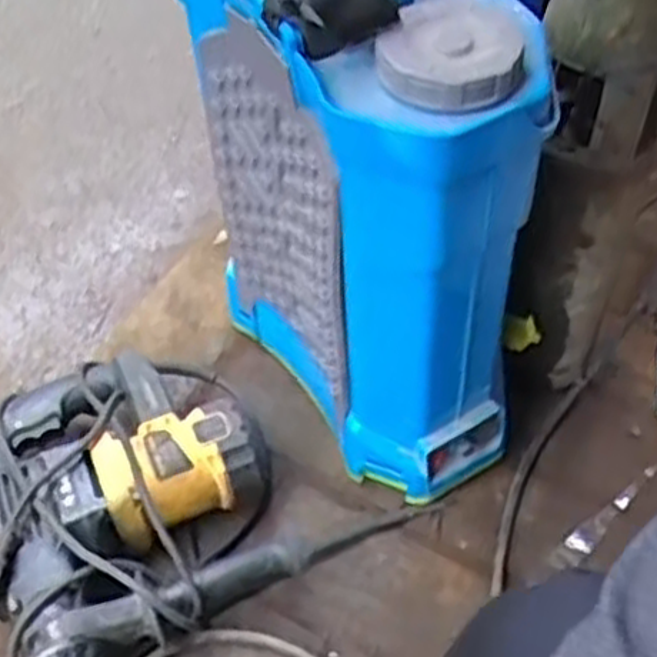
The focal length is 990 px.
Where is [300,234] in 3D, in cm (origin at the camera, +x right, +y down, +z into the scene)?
(-2.4, -8.1, 85.5)

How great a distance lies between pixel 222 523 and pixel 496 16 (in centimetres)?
52.6

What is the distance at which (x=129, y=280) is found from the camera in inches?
58.01

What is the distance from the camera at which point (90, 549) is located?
855mm

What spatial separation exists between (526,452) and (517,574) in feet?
0.43

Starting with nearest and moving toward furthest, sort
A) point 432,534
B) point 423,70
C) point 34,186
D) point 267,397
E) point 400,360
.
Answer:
point 423,70, point 400,360, point 432,534, point 267,397, point 34,186

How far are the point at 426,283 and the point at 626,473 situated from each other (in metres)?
0.40

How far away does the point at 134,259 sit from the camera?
150.8cm

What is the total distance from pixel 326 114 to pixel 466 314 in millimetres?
231

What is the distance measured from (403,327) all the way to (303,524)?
0.833ft

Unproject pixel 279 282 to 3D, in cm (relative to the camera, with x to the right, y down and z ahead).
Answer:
(-4.9, -4.6, 98.4)

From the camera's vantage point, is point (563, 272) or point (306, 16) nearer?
point (306, 16)

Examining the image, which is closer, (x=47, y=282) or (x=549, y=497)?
(x=549, y=497)

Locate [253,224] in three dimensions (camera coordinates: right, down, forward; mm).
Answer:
(-73, -101, 967)

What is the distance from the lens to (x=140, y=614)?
32.75 inches

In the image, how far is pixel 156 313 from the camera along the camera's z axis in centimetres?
116.2

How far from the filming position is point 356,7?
66.5 cm

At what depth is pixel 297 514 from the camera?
0.97 metres

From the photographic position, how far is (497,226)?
74.5cm

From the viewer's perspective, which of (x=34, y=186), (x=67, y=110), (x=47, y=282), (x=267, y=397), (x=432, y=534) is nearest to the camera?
(x=432, y=534)

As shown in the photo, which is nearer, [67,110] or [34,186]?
[34,186]

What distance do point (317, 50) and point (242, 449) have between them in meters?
0.39

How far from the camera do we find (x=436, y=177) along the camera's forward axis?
66.1cm
